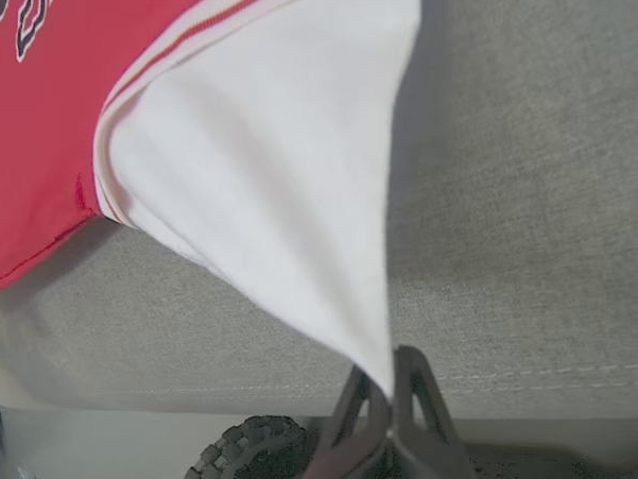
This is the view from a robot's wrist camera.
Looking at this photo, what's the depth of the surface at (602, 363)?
Roughly 12.9 cm.
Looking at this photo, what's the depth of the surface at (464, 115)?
Roughly 15.2 cm.
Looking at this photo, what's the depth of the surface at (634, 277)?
Roughly 12.3 cm.
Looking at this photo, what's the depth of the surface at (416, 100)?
Roughly 16.1 cm.
